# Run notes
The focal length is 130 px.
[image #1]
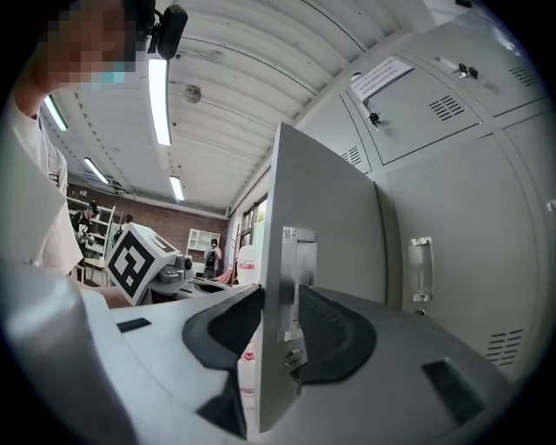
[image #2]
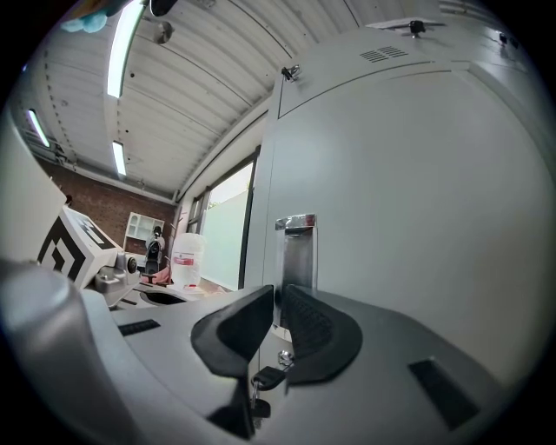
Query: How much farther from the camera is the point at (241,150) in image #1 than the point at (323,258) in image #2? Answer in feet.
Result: 6.3 ft
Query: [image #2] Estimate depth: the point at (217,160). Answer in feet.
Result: approx. 6.1 ft
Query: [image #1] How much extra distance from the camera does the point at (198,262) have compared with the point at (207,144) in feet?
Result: approx. 6.3 ft
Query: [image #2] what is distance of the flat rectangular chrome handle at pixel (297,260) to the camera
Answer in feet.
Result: approx. 0.4 ft
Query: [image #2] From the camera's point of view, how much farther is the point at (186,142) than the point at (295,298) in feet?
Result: approx. 5.4 ft
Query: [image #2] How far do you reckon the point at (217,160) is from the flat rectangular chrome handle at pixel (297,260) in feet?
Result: approx. 7.4 ft
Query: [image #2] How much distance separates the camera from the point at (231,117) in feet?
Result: approx. 4.8 ft
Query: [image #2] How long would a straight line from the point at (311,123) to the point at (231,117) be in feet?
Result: approx. 6.4 ft
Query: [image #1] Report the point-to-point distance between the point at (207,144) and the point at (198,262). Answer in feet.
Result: approx. 11.7 ft
